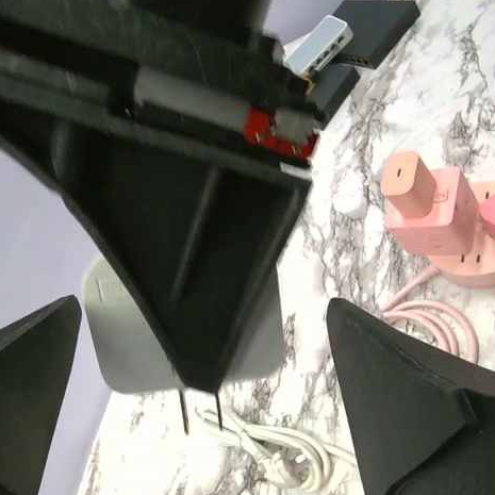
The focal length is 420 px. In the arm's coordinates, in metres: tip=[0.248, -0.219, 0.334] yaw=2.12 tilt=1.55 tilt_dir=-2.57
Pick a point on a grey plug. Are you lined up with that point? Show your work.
Grey plug: at (121, 351)
Where the gripper would land if it went straight down: (478, 457)
Gap right in the picture ≈ -0.023 m
Gap up in the picture ≈ -0.015 m, after correcting for the viewing angle (in raw pixels, the point is above the landing spot)
Picture right, in the arm's axes = (cos(yaw), sin(yaw)) = (cos(2.12), sin(2.12)) = (-0.522, 0.853)
Picture up, in the arm's axes = (-sin(yaw), cos(yaw)) = (-0.853, -0.522)
Move = gap right · picture right + gap up · picture up = -0.023 · (-0.522, 0.853) + (-0.015) · (-0.853, -0.522) = (0.025, -0.012) m
Target = tip + move = (0.248, -0.219) + (0.025, -0.012) = (0.273, -0.231) m
Distance to move = √(0.025² + (-0.012)²) = 0.028 m
Lined up (within 0.02 m)? 0.028 ≥ 0.02, so no
